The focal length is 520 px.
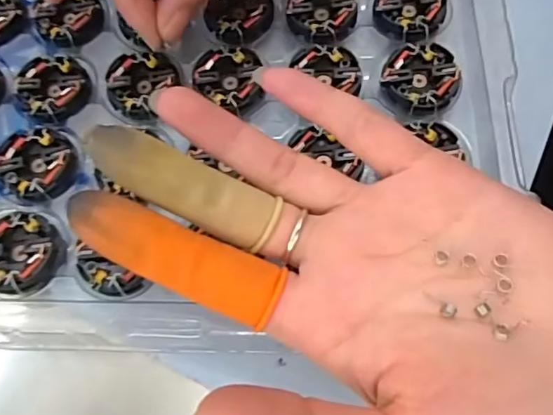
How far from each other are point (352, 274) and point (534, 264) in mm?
50

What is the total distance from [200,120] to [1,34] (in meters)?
0.148

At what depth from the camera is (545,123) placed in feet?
0.750

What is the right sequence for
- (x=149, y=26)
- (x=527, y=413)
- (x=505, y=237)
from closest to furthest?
(x=527, y=413), (x=505, y=237), (x=149, y=26)

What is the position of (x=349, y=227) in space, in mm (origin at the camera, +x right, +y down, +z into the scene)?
(22, 6, 157)

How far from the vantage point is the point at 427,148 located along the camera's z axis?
16.5cm

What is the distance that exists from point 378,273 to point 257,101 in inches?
4.03

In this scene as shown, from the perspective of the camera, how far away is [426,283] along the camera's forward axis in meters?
0.151

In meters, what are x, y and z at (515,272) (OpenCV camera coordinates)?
(0.067, 0.018, 0.148)

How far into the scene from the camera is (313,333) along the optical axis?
15.2cm

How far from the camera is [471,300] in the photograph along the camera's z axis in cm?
14.8

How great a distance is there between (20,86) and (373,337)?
7.23 inches

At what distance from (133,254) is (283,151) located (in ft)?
0.188

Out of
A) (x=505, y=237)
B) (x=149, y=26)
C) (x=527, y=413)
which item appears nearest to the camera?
(x=527, y=413)

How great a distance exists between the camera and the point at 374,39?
23.3 cm

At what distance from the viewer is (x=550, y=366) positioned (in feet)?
0.443

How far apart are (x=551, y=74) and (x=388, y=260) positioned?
14.2cm

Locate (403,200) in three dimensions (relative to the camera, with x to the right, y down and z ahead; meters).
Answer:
(0.039, -0.002, 0.160)

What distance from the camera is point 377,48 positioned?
23.3 cm

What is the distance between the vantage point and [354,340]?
0.149m

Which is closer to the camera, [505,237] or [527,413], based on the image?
[527,413]

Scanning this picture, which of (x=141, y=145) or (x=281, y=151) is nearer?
(x=141, y=145)

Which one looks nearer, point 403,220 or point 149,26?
point 403,220
